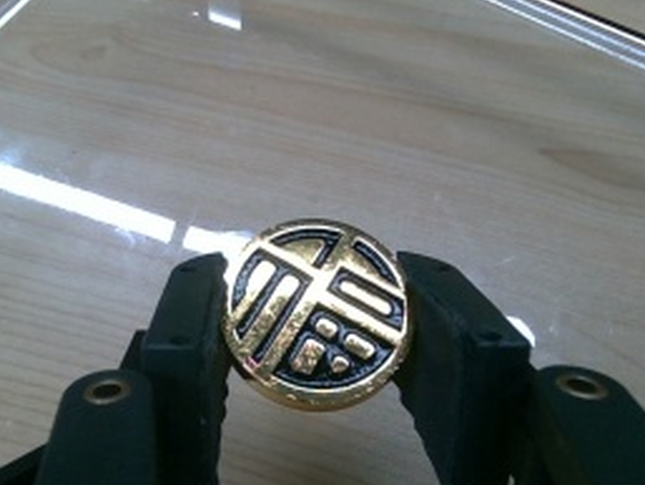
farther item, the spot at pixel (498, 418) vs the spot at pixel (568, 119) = The spot at pixel (568, 119).
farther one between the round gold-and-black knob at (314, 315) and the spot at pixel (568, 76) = The spot at pixel (568, 76).
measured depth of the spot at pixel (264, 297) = 0.086 m.
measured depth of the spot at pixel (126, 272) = 0.153 m.
